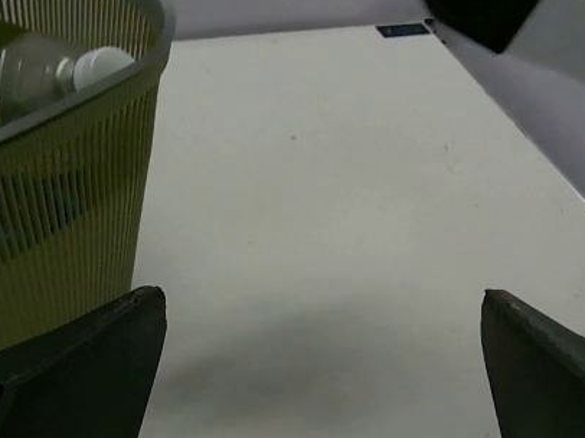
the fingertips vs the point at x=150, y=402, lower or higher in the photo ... higher
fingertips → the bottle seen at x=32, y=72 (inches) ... 12.7
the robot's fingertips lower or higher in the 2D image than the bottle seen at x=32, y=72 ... lower
